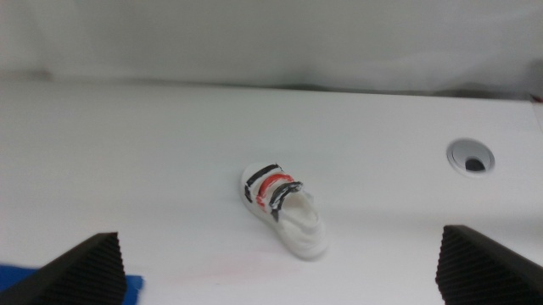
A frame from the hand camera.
Is the point at (358, 85) more remote from the camera than the point at (354, 246)?
a. Yes
b. No
a
the depth at the point at (76, 254)?
a. 17.9 cm
b. 9.6 cm
b
What's the z-distance of the point at (511, 230) from the camera?
a. 20.0 cm
b. 92.1 cm
c. 42.9 cm
d. 9.3 cm
c
